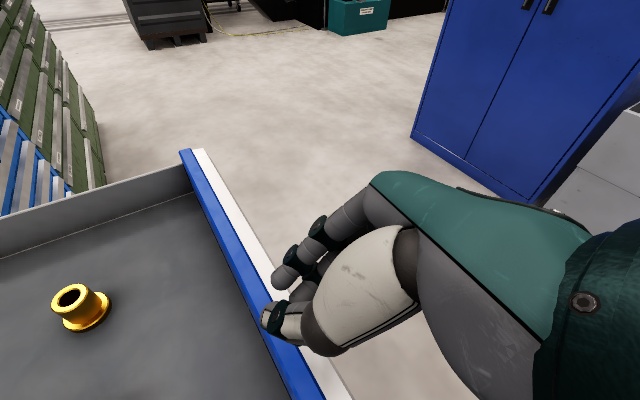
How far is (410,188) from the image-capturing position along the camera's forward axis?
102 mm

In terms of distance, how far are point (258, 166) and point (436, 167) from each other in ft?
4.280

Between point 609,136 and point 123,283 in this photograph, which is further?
point 609,136

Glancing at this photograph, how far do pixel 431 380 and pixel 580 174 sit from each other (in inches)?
49.50

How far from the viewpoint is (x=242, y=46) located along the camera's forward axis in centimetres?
386.5

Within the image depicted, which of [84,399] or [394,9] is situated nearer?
[84,399]

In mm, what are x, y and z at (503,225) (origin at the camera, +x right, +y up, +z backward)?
(42, -6, -63)

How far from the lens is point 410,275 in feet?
0.261

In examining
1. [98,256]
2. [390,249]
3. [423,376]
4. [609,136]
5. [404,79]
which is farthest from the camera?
[404,79]

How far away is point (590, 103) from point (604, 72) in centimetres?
13.5

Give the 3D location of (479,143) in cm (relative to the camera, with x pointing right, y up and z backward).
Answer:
(105.0, 37.2, -184.1)

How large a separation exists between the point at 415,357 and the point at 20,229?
1278 millimetres

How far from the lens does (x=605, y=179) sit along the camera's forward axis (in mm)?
1337

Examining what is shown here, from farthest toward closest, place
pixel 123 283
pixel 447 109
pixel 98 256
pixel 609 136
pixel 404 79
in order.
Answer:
pixel 404 79
pixel 447 109
pixel 609 136
pixel 98 256
pixel 123 283

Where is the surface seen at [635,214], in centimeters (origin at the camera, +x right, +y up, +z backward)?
(146.2, -6.7, -129.5)

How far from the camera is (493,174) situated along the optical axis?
1.838m

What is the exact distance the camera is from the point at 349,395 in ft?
0.595

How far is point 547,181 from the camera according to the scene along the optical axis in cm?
158.2

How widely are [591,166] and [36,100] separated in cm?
255.8

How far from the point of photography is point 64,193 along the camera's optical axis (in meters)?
1.022

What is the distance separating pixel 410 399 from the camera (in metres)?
1.055

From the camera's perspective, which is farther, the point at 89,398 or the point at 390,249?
the point at 89,398

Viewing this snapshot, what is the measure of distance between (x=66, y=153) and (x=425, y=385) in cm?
180.6
